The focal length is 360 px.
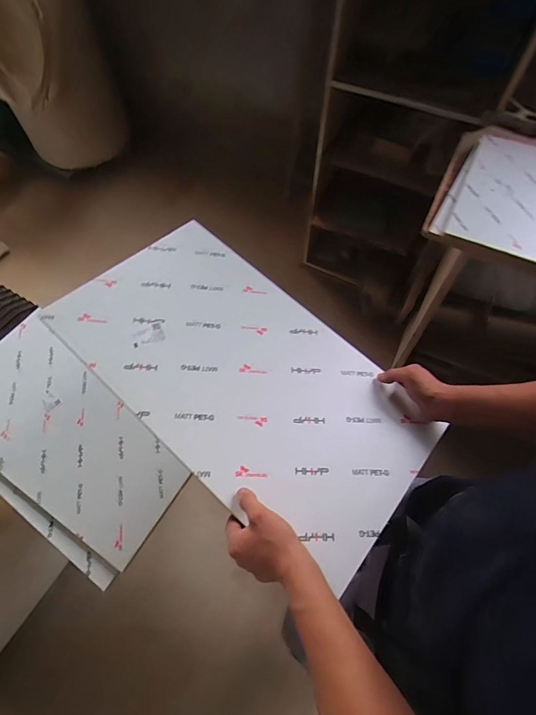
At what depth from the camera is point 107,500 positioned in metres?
0.691

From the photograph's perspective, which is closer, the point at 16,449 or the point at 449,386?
the point at 449,386

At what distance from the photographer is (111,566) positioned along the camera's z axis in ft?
2.084

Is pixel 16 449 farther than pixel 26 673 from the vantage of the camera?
No

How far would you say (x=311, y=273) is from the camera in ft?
6.569

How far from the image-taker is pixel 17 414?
2.507 ft

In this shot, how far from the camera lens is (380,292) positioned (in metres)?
1.892

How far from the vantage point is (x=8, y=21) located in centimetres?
142.0

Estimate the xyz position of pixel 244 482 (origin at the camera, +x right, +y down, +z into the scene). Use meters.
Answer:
(-0.032, 0.167, 0.486)

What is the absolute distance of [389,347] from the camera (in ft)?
6.445

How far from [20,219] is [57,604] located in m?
2.068

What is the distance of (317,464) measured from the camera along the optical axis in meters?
0.515

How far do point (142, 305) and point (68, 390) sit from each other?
0.336 m

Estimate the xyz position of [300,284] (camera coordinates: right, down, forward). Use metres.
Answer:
(0.180, -0.408, 2.041)

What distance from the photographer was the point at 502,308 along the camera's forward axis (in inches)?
68.55

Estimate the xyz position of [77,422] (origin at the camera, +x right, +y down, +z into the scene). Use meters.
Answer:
(-0.397, 0.135, 0.759)

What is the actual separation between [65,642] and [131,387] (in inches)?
43.54

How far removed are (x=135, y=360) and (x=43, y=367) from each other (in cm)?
41.3

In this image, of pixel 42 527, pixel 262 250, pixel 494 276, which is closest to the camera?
pixel 42 527

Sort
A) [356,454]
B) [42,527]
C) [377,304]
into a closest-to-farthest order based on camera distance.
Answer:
[356,454], [42,527], [377,304]

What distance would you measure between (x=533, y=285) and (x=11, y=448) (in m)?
1.958

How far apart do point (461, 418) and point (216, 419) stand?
359mm

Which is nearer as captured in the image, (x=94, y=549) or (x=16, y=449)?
(x=94, y=549)
